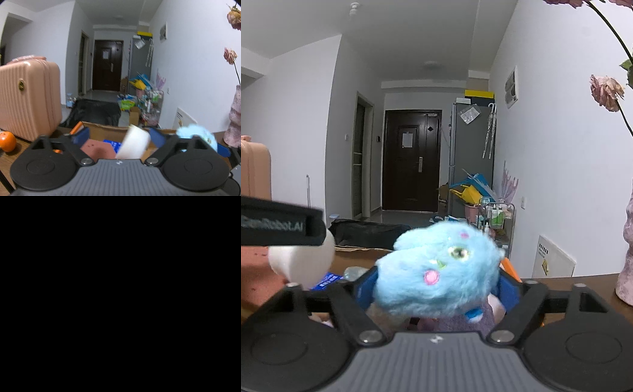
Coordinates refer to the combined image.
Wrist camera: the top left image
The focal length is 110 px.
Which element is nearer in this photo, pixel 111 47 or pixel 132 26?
pixel 132 26

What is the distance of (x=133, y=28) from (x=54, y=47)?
117.91 inches

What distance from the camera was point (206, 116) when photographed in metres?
0.725

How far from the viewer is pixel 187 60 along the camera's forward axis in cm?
103.7

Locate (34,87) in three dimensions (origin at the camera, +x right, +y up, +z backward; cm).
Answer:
(-20.0, 3.1, -20.7)

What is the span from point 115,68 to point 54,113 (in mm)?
4345

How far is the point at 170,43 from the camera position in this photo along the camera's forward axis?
1.484 meters

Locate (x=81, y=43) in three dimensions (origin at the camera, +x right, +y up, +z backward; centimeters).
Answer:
(-124.1, 186.8, -317.2)

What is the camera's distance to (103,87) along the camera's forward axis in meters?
4.668

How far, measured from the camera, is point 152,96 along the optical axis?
1730 mm

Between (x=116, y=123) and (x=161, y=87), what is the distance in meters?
1.233

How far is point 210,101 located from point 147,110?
3.986 ft

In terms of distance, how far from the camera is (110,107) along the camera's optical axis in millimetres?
1034

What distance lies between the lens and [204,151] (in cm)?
5.7

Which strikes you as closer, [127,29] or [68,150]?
[68,150]

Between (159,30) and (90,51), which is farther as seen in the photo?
(90,51)

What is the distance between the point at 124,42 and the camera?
4088 mm

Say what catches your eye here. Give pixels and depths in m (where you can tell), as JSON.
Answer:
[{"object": "cardboard box", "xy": [105, 129], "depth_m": 0.296}, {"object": "orange", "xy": [7, 143]}, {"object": "pink suitcase", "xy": [28, 98], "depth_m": 0.202}]
